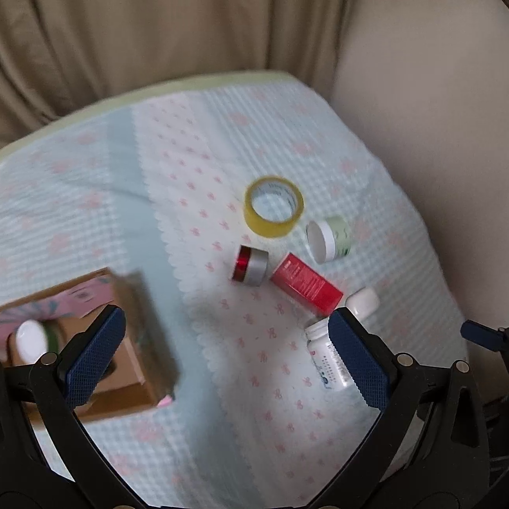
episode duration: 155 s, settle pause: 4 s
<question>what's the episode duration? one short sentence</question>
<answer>The episode duration is 155 s.</answer>
<question>how far away is the thing near <363, 300> from the camera in this shot</question>
<answer>335 mm.</answer>
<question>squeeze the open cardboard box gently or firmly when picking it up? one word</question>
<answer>Gently</answer>
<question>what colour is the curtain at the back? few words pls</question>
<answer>brownish tan</answer>
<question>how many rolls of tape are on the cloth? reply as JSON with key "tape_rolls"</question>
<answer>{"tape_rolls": 1}</answer>
<question>need width of the red-and-silver jar near <250, 265></question>
<answer>44 mm.</answer>
